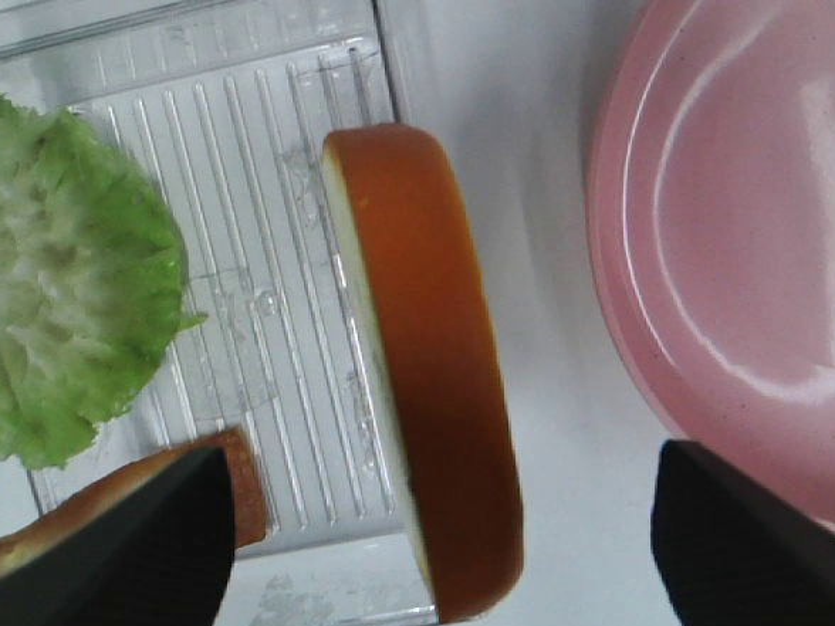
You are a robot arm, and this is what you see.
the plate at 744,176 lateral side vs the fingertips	right
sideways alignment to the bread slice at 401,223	left by 0.6 cm
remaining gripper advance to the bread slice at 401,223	0.9 cm
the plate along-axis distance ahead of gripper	12.7 cm
